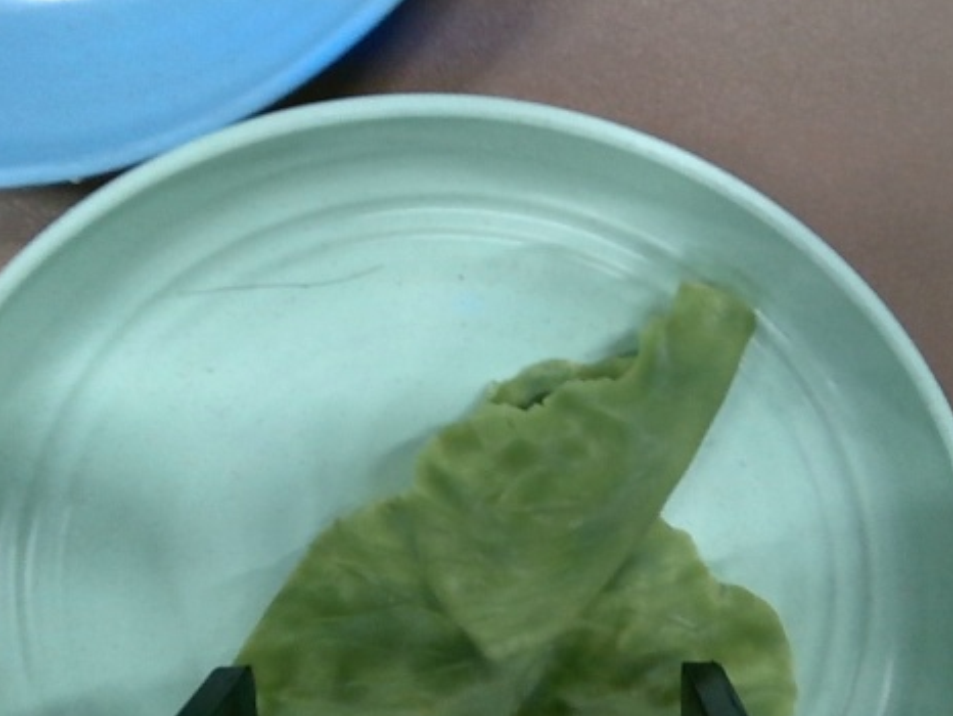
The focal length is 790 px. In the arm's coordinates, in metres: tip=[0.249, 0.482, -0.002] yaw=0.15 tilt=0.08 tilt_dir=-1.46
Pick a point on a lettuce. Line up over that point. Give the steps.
Lettuce: at (520, 614)
Where the gripper would land: (470, 680)
Gap right in the image ≈ 0.011 m
Gap up in the image ≈ 0.021 m
Image right, in the arm's axes = (cos(yaw), sin(yaw)) = (cos(0.15), sin(0.15)) = (0.989, 0.149)
Image up, in the arm's axes = (-sin(yaw), cos(yaw)) = (-0.149, 0.989)
Move = gap right · image right + gap up · image up = 0.011 · (0.989, 0.149) + 0.021 · (-0.149, 0.989) = (0.008, 0.022) m
Target = tip + move = (0.249, 0.482) + (0.008, 0.022) = (0.257, 0.504) m
Length of the move = √(0.008² + 0.022²) = 0.023 m
Lined up already (within 0.02 m)? 0.023 ≥ 0.02, so no
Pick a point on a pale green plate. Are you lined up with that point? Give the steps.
Pale green plate: at (109, 305)
Where the gripper would land: (470, 680)
Gap right in the image ≈ -0.060 m
Gap up in the image ≈ 0.080 m
Image right, in the arm's axes = (cos(yaw), sin(yaw)) = (cos(0.15), sin(0.15)) = (0.989, 0.149)
Image up, in the arm's axes = (-sin(yaw), cos(yaw)) = (-0.149, 0.989)
Move = gap right · image right + gap up · image up = -0.060 · (0.989, 0.149) + 0.080 · (-0.149, 0.989) = (-0.071, 0.070) m
Target = tip + move = (0.249, 0.482) + (-0.071, 0.070) = (0.178, 0.552) m
Length of the move = √((-0.071)² + 0.070²) = 0.100 m
Lined up (within 0.02 m)? 0.100 ≥ 0.02, so no
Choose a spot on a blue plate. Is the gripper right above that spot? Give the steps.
Blue plate: at (131, 1)
Where the gripper would land: (470, 680)
Gap right in the image ≈ -0.056 m
Gap up in the image ≈ 0.132 m
Image right, in the arm's axes = (cos(yaw), sin(yaw)) = (cos(0.15), sin(0.15)) = (0.989, 0.149)
Image up, in the arm's axes = (-sin(yaw), cos(yaw)) = (-0.149, 0.989)
Move = gap right · image right + gap up · image up = -0.056 · (0.989, 0.149) + 0.132 · (-0.149, 0.989) = (-0.075, 0.122) m
Target = tip + move = (0.249, 0.482) + (-0.075, 0.122) = (0.174, 0.604) m
Length of the move = √((-0.075)² + 0.122²) = 0.143 m
Lined up (within 0.02 m)? 0.143 ≥ 0.02, so no
